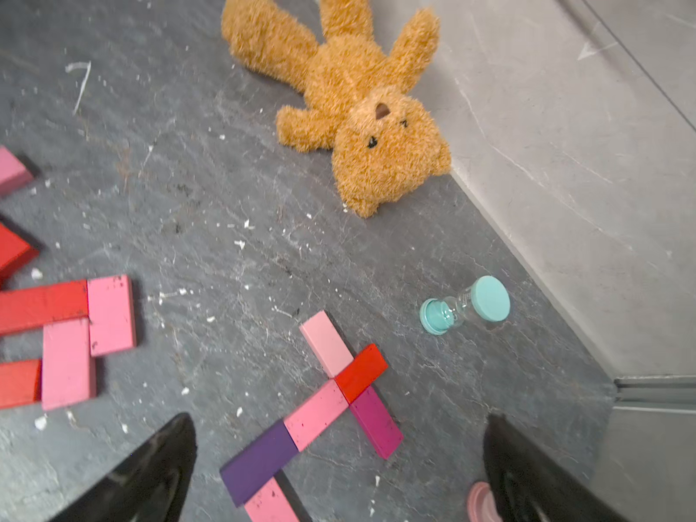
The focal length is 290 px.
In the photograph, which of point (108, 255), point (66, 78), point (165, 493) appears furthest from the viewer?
point (66, 78)

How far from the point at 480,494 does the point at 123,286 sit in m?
0.408

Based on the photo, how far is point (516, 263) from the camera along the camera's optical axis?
47.8 cm

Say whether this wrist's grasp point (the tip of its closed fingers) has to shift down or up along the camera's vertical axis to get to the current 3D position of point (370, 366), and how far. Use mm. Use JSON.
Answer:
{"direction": "down", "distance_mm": 55}

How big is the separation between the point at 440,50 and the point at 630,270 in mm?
401

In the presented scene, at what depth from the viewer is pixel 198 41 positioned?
0.388 m

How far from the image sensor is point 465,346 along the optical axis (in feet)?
1.270

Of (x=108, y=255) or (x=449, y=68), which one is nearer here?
(x=108, y=255)

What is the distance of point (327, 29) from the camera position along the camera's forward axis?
0.372 metres

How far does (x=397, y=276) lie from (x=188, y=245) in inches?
9.70

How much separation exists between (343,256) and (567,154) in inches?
12.89

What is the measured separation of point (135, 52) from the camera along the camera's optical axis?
0.348 m

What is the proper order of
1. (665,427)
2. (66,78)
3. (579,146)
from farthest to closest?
(665,427)
(579,146)
(66,78)

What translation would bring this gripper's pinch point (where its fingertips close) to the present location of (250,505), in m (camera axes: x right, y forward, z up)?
(-0.079, 0.142, -0.136)

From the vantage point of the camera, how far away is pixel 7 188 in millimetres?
254

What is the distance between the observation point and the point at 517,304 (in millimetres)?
450

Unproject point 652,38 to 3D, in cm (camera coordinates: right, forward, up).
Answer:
(30.6, 30.0, 20.8)

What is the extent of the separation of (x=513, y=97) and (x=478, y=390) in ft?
1.213

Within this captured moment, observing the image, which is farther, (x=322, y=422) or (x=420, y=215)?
(x=420, y=215)

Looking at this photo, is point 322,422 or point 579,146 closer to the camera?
point 322,422

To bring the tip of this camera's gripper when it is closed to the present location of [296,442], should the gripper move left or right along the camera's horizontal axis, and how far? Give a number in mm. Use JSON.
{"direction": "left", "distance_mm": 46}

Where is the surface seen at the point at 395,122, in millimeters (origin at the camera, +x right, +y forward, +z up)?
(52, 324, 142)

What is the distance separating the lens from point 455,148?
500 mm

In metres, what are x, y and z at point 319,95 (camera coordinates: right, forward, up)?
(-0.037, 0.370, 0.194)

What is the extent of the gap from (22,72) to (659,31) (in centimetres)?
64.2

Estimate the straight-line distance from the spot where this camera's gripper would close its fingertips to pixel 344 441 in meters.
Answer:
0.231

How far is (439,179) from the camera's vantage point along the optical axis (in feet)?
1.568
